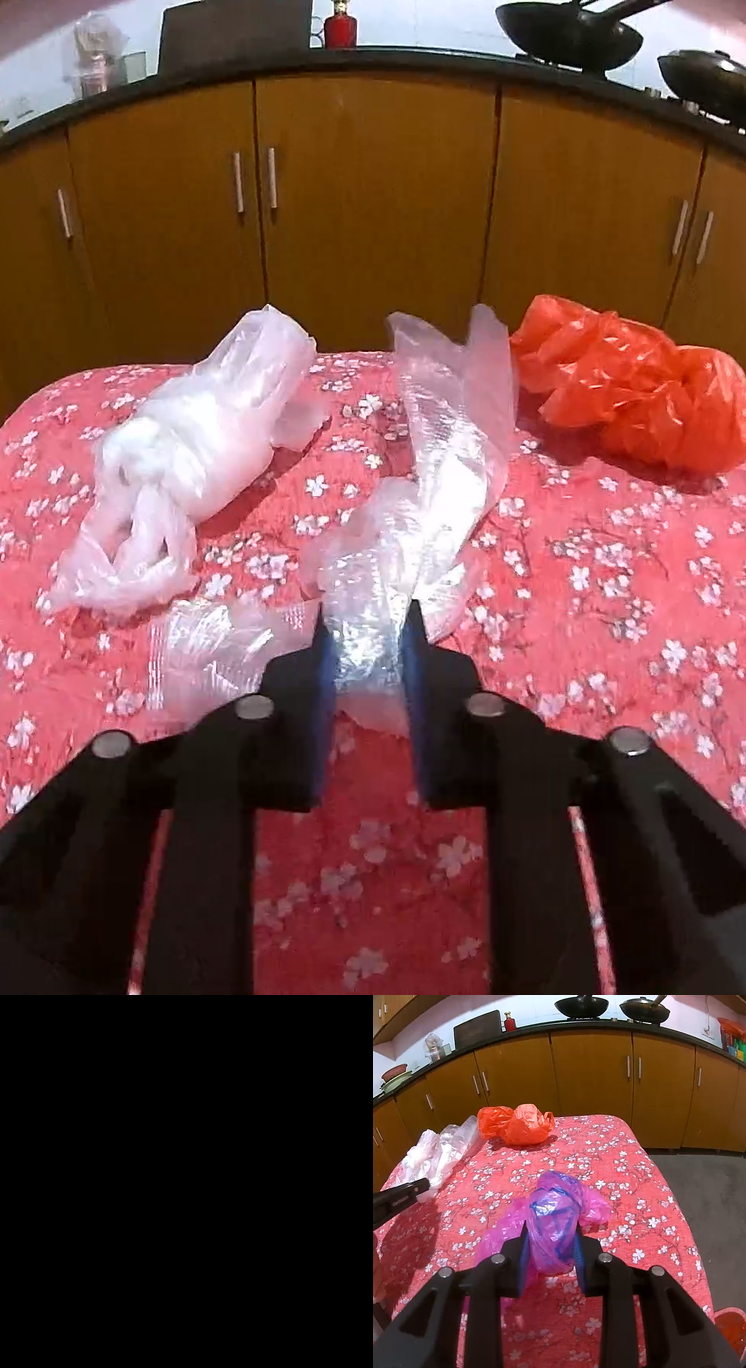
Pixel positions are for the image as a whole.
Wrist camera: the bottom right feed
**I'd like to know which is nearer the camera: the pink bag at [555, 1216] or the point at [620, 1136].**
The pink bag at [555, 1216].

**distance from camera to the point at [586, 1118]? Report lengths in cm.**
About 31.8 centimetres.

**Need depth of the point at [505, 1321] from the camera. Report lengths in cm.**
About 9.8 centimetres.

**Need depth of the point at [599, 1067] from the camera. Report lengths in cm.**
About 67.5 centimetres.

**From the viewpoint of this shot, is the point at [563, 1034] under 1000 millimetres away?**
Yes.

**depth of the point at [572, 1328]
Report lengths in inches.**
About 3.6 inches.

